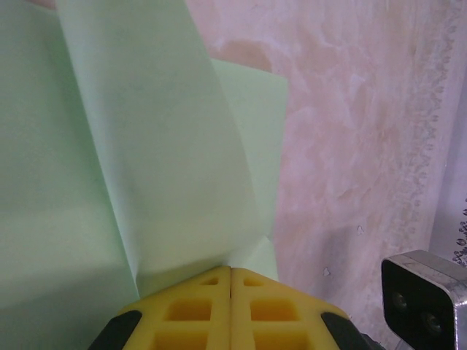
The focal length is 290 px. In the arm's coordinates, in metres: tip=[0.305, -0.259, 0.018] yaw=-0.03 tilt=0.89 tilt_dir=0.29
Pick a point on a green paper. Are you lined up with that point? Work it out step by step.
Green paper: pixel (147, 146)
Going straight down, the gripper lands at: (220, 277)
Offset right in the picture ≈ -0.027 m
Offset up in the picture ≈ 0.046 m
Picture right, in the arm's axes = (cos(yaw), sin(yaw)) = (cos(-0.03), sin(-0.03)) = (1.000, -0.030)
Picture up, in the arm's axes = (-sin(yaw), cos(yaw)) = (0.030, 1.000)
Move = offset right * picture right + offset up * picture up = -0.027 * (1.000, -0.030) + 0.046 * (0.030, 1.000) = (-0.026, 0.047) m
Target = tip + move = (0.305, -0.259) + (-0.026, 0.047) = (0.279, -0.212) m
Distance to move = sqrt((-0.026)^2 + 0.047^2) = 0.054 m
Lined up (within 0.02 m)? 0.054 >= 0.02, so no
